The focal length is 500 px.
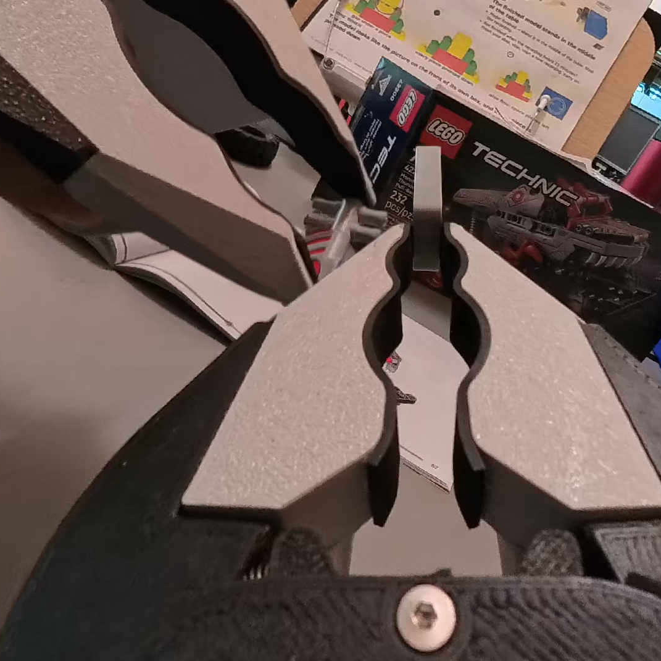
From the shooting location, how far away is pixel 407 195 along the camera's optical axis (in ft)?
1.21

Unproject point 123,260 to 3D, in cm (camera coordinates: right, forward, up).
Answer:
(-9.7, 26.8, 3.7)

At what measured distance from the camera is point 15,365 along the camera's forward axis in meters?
0.20

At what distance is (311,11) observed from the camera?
484 mm

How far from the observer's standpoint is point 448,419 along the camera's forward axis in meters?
0.27

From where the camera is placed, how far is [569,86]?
1.416ft

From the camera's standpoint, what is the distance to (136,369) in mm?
223

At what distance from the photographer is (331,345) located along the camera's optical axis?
9.1 cm

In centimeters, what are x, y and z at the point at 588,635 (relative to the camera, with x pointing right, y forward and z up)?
(2.6, 4.8, -3.0)

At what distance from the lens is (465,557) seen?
8.07 inches

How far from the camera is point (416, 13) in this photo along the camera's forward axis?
46.3 cm
